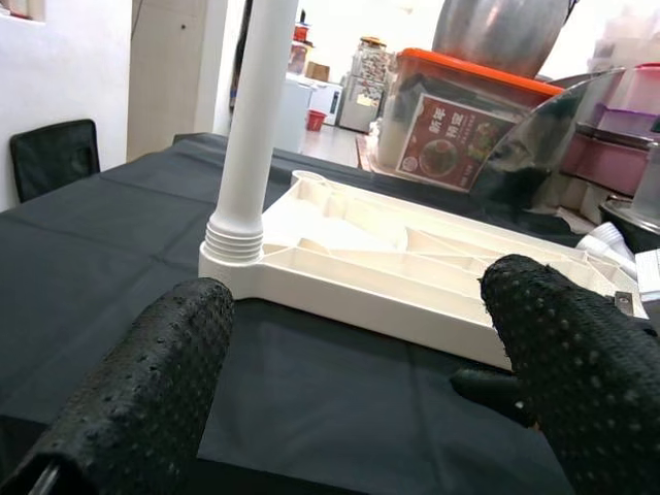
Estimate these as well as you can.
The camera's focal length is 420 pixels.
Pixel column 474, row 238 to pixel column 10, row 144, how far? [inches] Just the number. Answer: 49
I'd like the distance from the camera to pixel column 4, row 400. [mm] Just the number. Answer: 214
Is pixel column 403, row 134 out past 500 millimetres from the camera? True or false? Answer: true
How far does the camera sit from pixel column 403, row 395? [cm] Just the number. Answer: 29
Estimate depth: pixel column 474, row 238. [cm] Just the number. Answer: 61
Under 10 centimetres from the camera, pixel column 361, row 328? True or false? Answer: false
